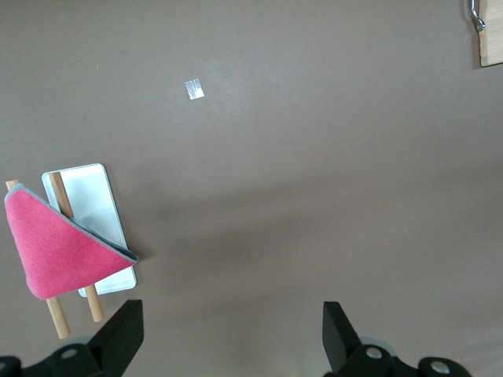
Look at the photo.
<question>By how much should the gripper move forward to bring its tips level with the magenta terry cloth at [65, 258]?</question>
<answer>263 millimetres.</answer>
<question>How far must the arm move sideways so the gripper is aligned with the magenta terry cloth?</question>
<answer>Left 260 millimetres.</answer>
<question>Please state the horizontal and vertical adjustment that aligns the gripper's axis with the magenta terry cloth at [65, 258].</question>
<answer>Left 260 millimetres, down 57 millimetres.</answer>
